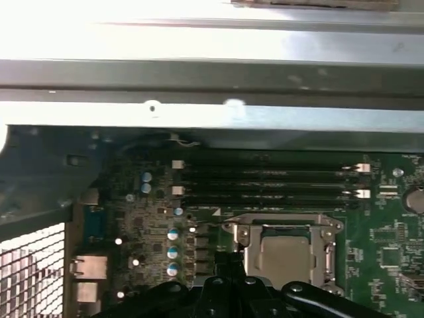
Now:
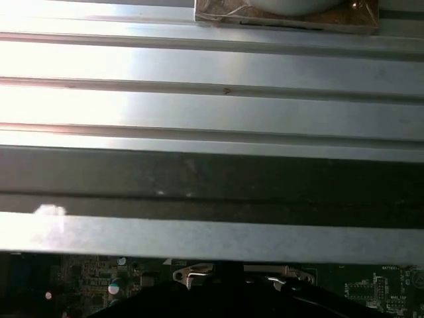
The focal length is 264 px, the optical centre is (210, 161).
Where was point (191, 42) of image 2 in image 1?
[226, 21]
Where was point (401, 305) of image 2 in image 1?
[419, 246]
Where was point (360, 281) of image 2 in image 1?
[383, 226]
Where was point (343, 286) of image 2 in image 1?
[368, 231]
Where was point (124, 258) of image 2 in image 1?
[181, 208]
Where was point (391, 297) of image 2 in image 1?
[410, 239]
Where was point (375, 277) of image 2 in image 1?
[396, 223]
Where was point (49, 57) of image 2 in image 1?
[99, 38]
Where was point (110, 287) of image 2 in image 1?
[169, 234]
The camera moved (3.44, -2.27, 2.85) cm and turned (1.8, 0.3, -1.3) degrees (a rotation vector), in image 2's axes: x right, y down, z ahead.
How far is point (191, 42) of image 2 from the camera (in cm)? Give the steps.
Match in image 1: (226, 21)
Lens distortion: small
Without the rotation = (226, 21) rotated by (-1.8, -0.3, 1.3) degrees = (227, 32)
Disparity in x = 227 - 191 = 36 px
Pixels from centre = 227 - 210 = 17 px
Depth = (focal length * move right - pixels from centre * move ahead) / disparity = (264 * 3.44 - 17 * 2.85) / 36 = (908.16 - 48.45) / 36 = 859.71 / 36 = 23.9 cm
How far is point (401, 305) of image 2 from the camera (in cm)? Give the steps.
Match in image 1: (419, 246)
Lens distortion: small
Without the rotation = (419, 246) rotated by (-1.8, -0.3, 1.3) degrees = (417, 260)
Disparity in y = 260 - 305 = -45 px
Pixels from centre = 260 - 161 = 99 px
Depth = (focal length * move down - pixels from centre * move ahead) / disparity = (264 * (-2.27) - 99 * 2.85) / (-45) = (-599.28 - 282.15) / (-45) = -881.43 / (-45) = 19.6 cm
